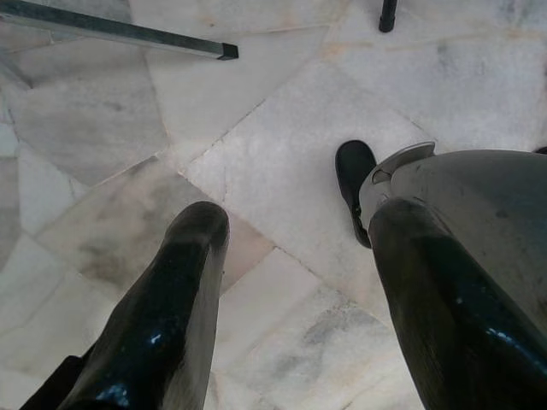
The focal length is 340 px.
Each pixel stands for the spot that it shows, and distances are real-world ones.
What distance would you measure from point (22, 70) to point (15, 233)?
0.31 metres

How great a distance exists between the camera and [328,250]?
0.62 meters

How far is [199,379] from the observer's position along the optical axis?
0.07 m

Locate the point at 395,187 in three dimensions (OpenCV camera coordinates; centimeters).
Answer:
(10.1, -1.6, 28.9)

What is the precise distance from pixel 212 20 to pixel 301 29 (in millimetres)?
151

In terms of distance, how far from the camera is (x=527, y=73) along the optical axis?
547mm

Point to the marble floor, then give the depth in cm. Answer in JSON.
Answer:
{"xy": [282, 111], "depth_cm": 59.2}

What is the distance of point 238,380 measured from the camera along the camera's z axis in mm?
677

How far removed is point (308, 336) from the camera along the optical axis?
2.105 feet

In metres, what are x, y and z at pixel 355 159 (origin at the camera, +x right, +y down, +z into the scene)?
(0.133, -0.077, 0.569)

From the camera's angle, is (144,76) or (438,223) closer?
(438,223)

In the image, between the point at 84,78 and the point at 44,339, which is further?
the point at 44,339

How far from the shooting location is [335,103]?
1.911ft

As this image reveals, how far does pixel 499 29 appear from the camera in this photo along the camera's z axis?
54.1 cm

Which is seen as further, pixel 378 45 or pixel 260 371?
pixel 260 371

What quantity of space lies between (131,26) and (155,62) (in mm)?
172

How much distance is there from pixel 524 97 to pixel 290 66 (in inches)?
15.05

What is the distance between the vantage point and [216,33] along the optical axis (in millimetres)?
581
